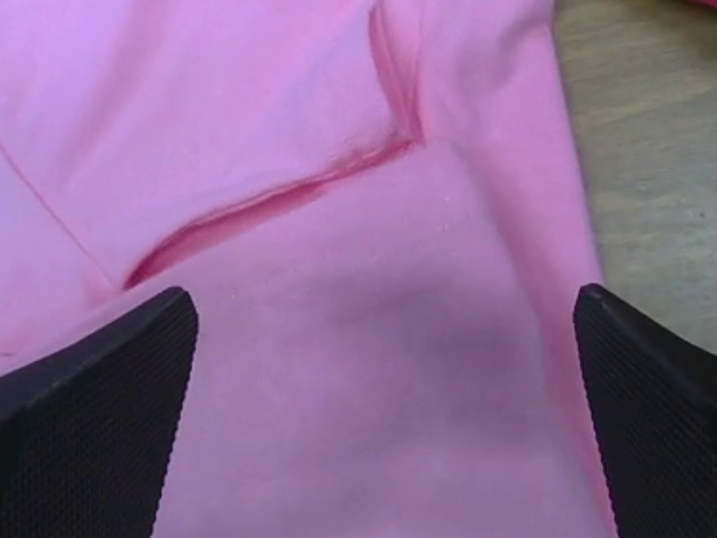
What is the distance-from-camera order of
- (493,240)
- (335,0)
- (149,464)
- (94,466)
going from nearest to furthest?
(94,466), (149,464), (493,240), (335,0)

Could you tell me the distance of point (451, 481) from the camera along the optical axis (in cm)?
22.1

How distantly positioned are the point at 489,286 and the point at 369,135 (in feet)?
0.181

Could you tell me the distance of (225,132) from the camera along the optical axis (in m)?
0.240

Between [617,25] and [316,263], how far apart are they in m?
0.115

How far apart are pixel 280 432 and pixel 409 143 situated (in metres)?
0.096

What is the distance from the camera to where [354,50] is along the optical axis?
0.727ft

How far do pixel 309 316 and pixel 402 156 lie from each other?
55 millimetres

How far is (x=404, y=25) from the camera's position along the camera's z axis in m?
0.224

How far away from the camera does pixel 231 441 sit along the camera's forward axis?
238mm

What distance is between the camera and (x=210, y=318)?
0.766 ft

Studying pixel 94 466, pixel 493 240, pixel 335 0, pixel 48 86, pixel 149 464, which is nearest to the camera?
pixel 94 466

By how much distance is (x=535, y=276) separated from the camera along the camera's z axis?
0.215 meters

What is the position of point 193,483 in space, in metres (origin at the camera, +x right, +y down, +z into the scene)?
(-0.051, 0.066, 0.242)

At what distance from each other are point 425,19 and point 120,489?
0.159m

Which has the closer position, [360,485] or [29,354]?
[360,485]

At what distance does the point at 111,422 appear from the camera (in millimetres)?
114

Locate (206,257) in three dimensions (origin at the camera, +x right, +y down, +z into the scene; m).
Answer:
(-0.046, -0.004, 0.234)

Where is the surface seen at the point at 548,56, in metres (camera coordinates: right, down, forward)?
(0.056, -0.062, 0.212)

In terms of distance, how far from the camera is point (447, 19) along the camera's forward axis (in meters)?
0.216

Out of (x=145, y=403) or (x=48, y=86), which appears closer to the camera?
(x=145, y=403)

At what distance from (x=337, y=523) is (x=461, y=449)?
1.76 inches

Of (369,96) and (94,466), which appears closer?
(94,466)
